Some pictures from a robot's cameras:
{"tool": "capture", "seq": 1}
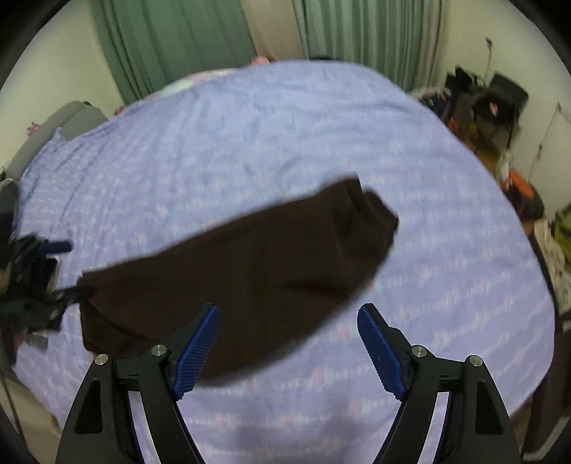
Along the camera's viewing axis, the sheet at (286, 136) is 47.8 cm out.
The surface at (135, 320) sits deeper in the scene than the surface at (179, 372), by 19.0 cm.
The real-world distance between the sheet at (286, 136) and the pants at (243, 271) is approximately 35.6 cm.
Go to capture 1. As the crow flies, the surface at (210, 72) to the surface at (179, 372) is 188.5 cm.
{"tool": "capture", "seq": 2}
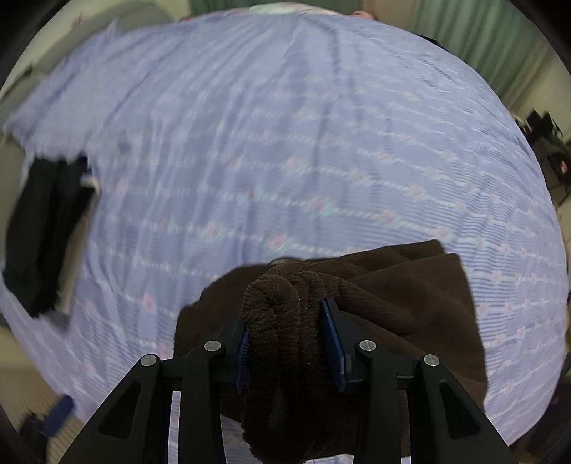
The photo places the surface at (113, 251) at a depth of 24.5 cm.
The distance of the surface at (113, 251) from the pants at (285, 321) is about 29.4 cm.
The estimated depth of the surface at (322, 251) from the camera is 23.7 cm.
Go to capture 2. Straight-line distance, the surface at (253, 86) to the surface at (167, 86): 23.6 cm.
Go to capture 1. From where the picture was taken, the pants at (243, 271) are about 28.4 cm away.
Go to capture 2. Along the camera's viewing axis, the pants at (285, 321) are 9.7 cm out.
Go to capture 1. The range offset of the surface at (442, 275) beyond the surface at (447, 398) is 9.7 cm.
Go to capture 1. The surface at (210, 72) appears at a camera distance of 122.7 cm.
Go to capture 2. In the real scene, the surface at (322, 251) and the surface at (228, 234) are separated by 10.6 cm, point to point.
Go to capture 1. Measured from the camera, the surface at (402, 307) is 26.0 cm away.
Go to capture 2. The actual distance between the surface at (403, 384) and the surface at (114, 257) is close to 34.4 cm.
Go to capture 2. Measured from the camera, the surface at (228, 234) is 24.4 cm away.
